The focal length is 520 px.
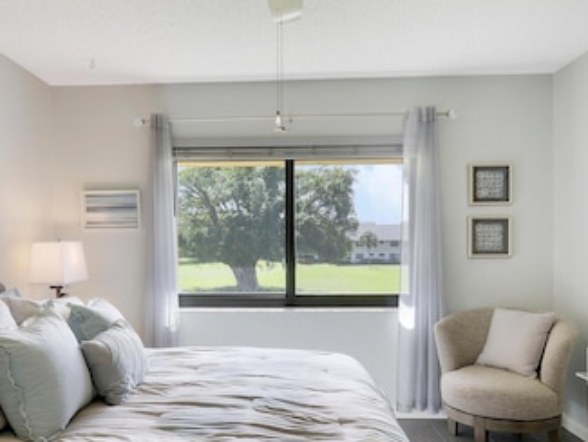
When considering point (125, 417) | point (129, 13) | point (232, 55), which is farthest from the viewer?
point (232, 55)

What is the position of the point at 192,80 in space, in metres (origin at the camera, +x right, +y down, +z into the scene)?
(-0.77, -1.04, 3.99)

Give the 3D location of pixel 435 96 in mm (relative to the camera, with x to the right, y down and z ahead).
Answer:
(1031, -905, 4061)

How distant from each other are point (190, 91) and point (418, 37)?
172 centimetres

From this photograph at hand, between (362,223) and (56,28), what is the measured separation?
249cm

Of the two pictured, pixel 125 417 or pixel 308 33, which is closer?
pixel 125 417

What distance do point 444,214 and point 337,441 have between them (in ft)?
8.97

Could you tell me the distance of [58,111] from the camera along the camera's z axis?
13.2 feet

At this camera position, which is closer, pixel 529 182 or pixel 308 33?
pixel 308 33

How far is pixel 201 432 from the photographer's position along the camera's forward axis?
5.30ft

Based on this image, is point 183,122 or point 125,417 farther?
point 183,122

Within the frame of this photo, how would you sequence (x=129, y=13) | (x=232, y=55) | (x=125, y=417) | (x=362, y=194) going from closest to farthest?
(x=125, y=417)
(x=129, y=13)
(x=232, y=55)
(x=362, y=194)

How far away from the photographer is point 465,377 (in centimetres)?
331

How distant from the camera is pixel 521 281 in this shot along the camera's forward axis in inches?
158

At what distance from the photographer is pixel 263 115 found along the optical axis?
4.04m

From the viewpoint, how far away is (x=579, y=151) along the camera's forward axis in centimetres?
374

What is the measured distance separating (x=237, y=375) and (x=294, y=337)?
5.82 ft

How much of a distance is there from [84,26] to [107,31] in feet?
0.44

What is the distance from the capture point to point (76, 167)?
4015mm

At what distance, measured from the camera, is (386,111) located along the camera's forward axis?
13.3 feet

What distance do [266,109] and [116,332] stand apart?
2361 mm

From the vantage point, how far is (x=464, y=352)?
3630mm

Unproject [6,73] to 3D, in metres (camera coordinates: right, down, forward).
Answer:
(-1.86, -0.94, 3.35)
